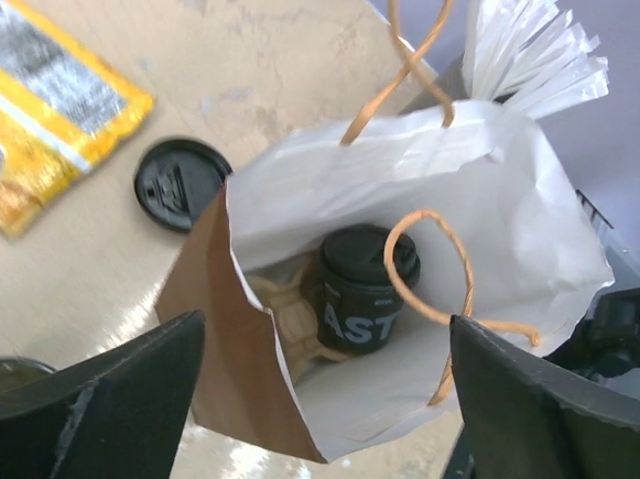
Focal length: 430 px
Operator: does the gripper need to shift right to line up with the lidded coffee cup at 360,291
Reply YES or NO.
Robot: YES
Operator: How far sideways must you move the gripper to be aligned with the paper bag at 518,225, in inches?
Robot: Right by 4.9 inches
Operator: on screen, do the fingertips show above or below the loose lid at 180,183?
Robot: Below
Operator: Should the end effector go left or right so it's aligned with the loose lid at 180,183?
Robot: Left
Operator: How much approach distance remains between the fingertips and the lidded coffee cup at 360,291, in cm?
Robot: 12.3 centimetres
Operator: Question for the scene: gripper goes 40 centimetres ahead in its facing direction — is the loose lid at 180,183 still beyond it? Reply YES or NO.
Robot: NO
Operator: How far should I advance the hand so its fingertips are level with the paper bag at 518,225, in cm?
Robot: 12.5 centimetres
